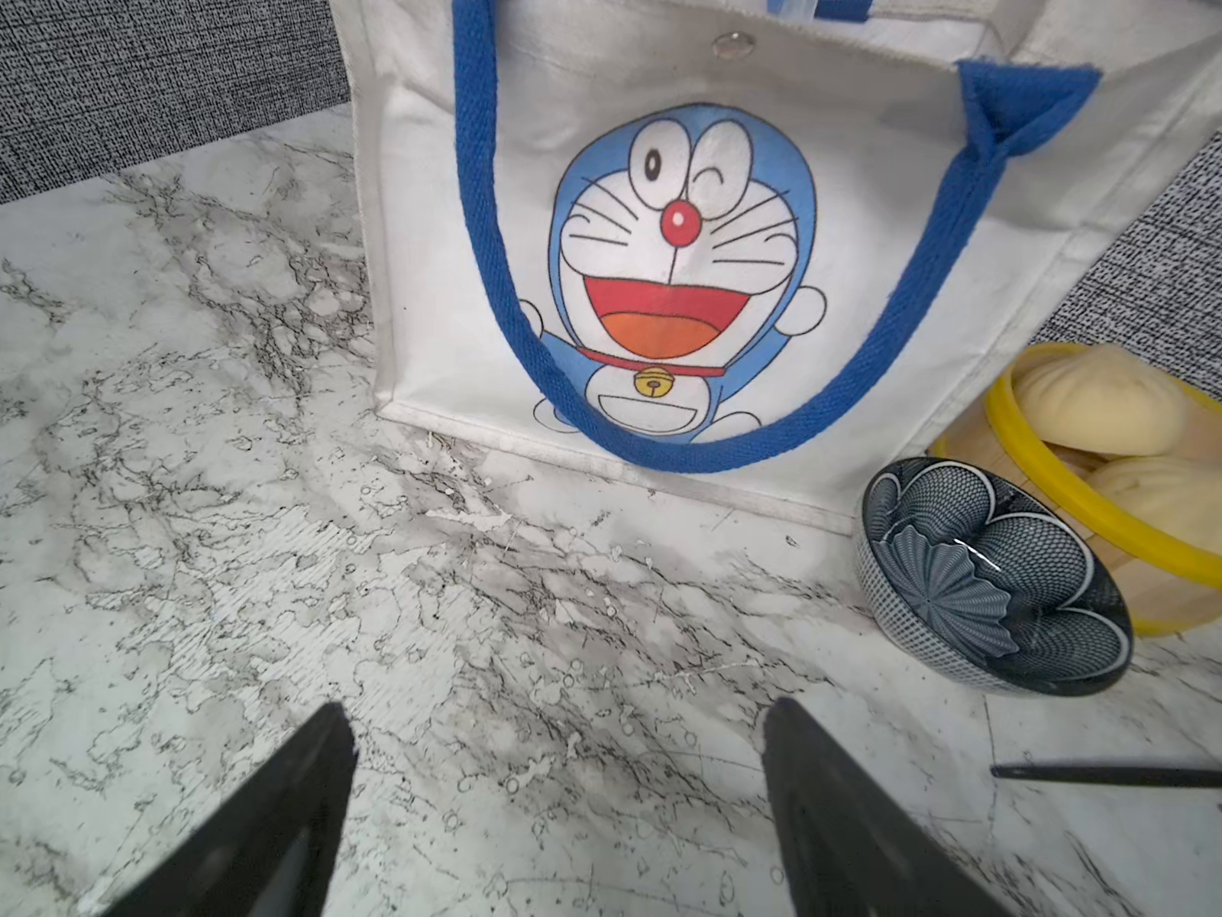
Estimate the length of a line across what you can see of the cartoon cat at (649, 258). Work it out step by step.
Actual size ≈ 12.7 cm
Endpoints: (551, 227), (824, 315)
Size in pixels = √((824 − 551)² + (315 − 227)²) = 287 px
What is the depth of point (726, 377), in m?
0.26
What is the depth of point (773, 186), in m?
0.20
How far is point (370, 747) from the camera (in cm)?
22.2
